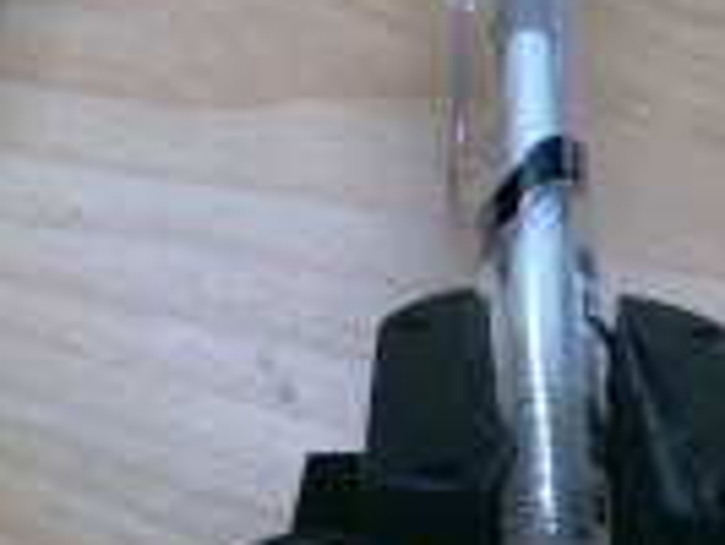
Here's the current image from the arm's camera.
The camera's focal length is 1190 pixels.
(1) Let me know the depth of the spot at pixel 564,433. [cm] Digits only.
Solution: 9.6
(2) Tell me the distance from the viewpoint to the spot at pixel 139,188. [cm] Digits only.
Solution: 15.1
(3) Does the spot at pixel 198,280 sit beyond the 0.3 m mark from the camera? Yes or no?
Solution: no
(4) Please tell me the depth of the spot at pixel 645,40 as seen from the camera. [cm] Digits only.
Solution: 16.2
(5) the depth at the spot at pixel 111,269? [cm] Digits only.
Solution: 14.4
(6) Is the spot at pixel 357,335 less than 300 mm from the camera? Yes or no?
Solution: yes
